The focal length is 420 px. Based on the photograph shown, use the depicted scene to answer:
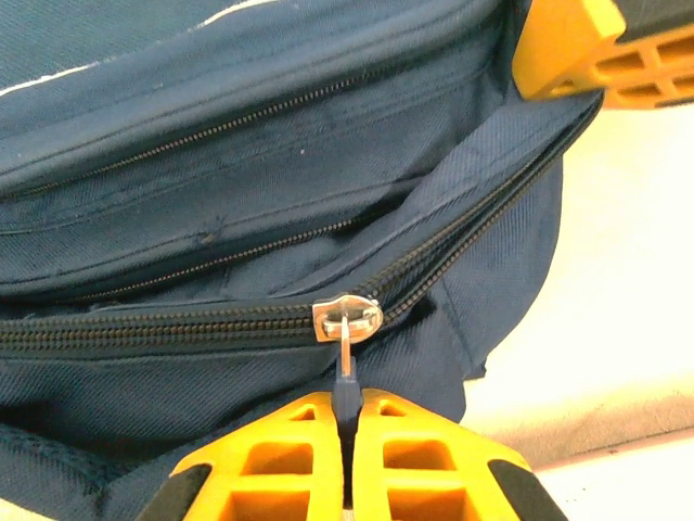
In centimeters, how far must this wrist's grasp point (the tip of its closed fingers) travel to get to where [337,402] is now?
1.6

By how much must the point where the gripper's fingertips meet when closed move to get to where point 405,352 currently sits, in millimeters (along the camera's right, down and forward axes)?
(15, -10, 17)

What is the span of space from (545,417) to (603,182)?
107 mm

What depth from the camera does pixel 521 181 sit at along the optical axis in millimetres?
113

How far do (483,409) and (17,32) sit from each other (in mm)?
228

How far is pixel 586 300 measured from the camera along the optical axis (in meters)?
0.16

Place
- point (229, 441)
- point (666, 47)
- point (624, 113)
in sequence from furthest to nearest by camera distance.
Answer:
point (624, 113) > point (666, 47) > point (229, 441)

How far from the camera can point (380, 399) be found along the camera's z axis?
85 millimetres

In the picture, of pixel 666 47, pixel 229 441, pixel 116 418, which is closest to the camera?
pixel 229 441

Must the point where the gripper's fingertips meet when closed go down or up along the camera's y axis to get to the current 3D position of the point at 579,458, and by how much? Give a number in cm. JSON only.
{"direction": "down", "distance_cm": 2.6}

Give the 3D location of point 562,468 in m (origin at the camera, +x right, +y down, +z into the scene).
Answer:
(0.063, 0.060, 0.120)

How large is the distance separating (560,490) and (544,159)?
0.09 metres

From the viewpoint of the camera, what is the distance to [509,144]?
11.5 centimetres

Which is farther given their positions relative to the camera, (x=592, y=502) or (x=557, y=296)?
(x=557, y=296)

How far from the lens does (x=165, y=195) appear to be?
132 mm

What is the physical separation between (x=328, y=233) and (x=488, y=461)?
0.282 ft

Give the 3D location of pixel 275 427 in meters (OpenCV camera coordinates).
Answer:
(-0.012, 0.030, 0.075)

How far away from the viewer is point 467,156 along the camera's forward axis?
0.12m

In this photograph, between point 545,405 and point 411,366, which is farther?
point 545,405

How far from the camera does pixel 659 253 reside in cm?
16.7

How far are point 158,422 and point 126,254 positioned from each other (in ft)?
0.17

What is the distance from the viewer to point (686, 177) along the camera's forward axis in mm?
182

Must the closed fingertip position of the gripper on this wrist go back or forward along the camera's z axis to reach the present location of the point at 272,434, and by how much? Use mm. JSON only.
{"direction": "back", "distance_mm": 21}

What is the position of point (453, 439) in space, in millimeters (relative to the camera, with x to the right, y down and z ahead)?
(18, 30, 69)

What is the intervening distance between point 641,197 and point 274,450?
0.19 meters

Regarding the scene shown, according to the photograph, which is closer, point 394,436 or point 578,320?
point 394,436

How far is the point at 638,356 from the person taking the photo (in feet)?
0.49
